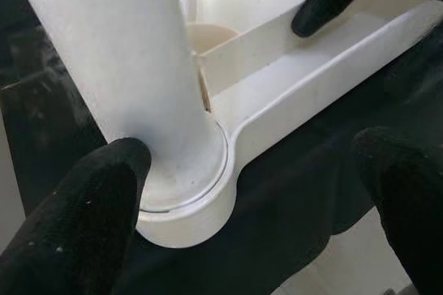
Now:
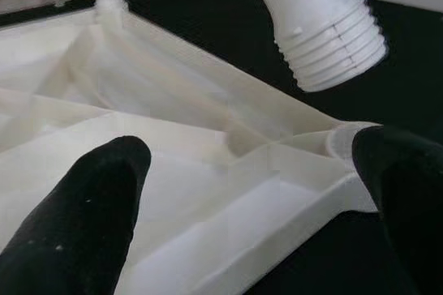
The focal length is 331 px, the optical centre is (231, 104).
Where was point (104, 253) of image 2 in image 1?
on the gripper
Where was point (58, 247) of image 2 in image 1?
on the gripper
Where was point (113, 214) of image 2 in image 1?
on the gripper
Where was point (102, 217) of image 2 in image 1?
on the gripper
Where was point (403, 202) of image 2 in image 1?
on the gripper
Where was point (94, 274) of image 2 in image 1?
on the gripper
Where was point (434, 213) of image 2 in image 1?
on the gripper
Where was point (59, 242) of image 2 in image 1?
on the gripper
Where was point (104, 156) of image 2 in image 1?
on the gripper
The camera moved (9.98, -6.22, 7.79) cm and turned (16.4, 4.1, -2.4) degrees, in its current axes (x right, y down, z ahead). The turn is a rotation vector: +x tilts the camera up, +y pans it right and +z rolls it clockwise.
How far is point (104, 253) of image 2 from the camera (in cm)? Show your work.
In image 1: it moves with the camera, so can't triangulate
Depth ≈ 6.6 cm
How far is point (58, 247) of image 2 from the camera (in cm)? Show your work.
In image 1: it moves with the camera, so can't triangulate
Depth ≈ 5.6 cm
